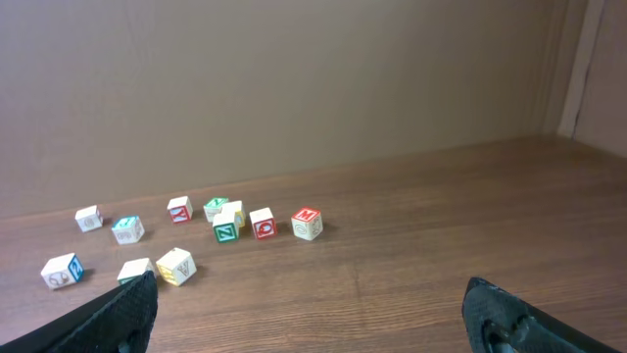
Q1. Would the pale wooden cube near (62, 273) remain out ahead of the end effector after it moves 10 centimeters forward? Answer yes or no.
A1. Yes.

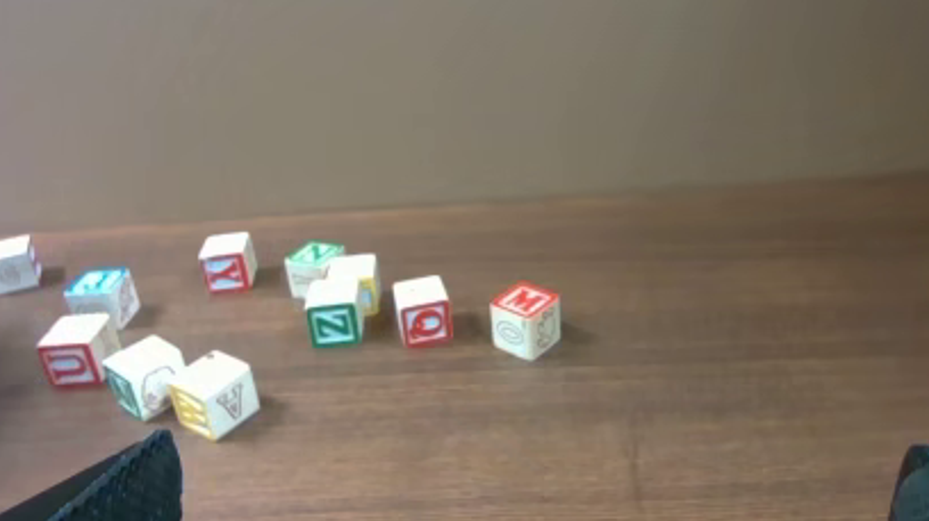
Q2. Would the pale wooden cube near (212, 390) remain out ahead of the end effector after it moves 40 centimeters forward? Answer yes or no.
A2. No.

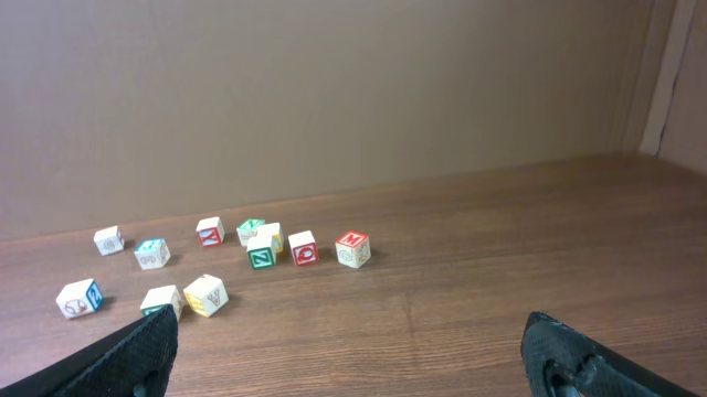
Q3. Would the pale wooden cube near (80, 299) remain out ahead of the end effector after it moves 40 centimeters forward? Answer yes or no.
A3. No.

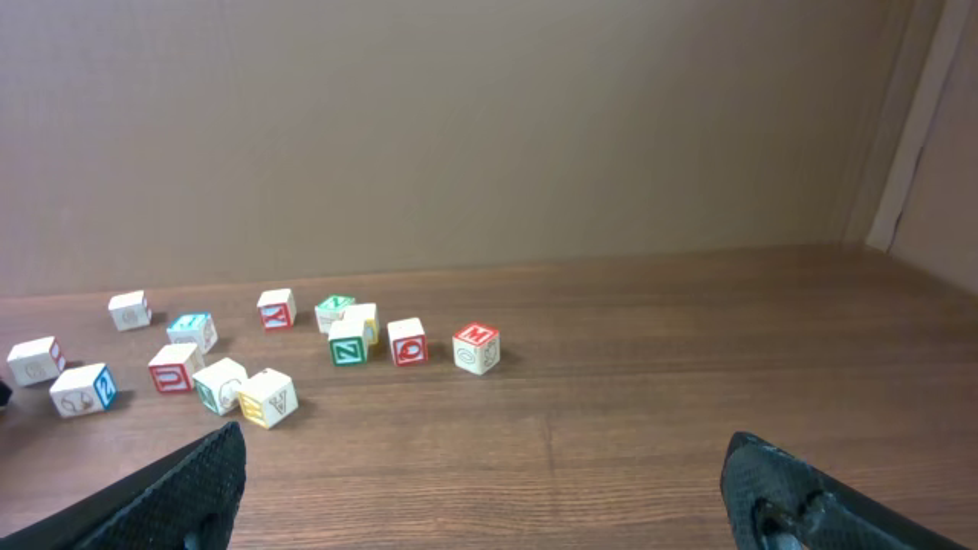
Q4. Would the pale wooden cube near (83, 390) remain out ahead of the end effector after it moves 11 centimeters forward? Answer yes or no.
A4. Yes.

